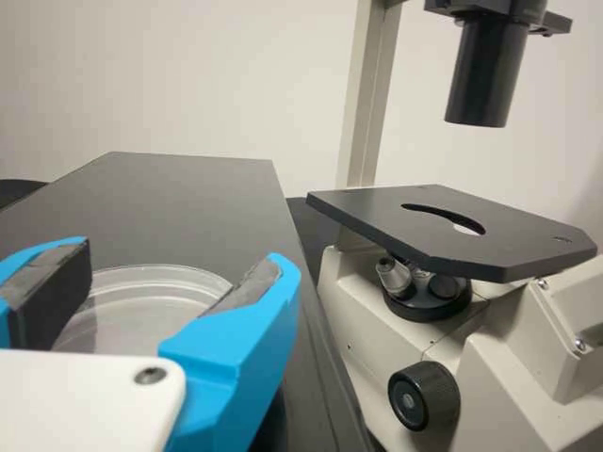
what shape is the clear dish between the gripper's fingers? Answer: round and shallow
What's the range from the camera to point (x=262, y=134), in cm? Leave out the unit. Answer: 93.5
What depth does the camera see point (x=242, y=16) at, in cm? Leave out the unit. Answer: 85.8
How much distance separates the camera from the lid located at (x=141, y=306), in cm? Leave out the unit. Answer: 20.6
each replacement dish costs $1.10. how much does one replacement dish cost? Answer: one replacement dish costs $1.10.
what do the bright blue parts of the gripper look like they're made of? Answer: they look like they're made of plastic.
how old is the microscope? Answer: i can't tell the microscope's age from the photo.
